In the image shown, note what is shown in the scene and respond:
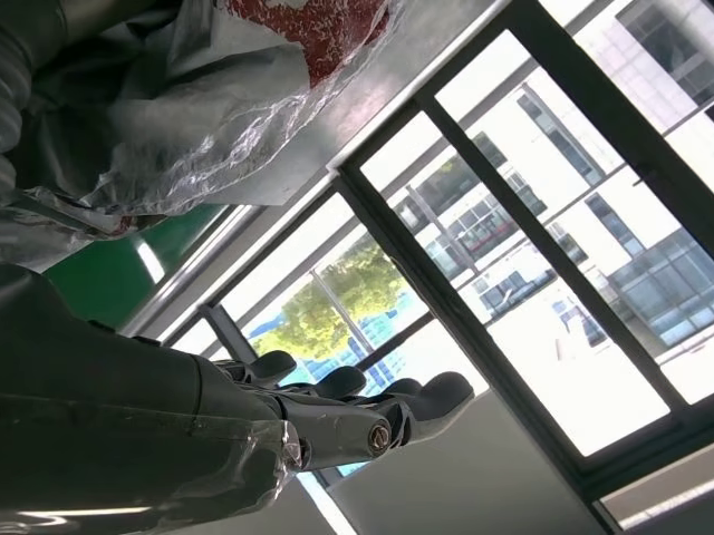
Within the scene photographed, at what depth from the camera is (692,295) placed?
1701 millimetres

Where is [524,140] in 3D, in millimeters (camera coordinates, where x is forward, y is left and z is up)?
(1838, -634, 479)

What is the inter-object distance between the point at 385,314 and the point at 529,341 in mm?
575

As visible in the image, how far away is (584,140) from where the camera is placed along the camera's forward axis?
177.6 cm

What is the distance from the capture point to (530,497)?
1800 mm

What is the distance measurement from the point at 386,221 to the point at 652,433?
4.109ft

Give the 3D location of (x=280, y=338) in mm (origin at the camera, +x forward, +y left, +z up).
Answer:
(2190, 351, -325)

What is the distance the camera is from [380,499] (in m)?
1.95

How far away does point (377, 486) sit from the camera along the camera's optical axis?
195.3 centimetres

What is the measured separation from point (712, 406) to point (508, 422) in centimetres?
68.9

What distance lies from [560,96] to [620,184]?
0.39m

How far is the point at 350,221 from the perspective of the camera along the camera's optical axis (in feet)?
6.76

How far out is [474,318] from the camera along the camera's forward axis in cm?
190.4

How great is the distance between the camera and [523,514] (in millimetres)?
1808

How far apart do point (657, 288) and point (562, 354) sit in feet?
1.32

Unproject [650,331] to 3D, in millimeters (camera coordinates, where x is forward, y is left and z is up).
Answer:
(1741, -1054, -231)

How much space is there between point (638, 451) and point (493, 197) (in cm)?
106.8

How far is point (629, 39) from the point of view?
171.7cm
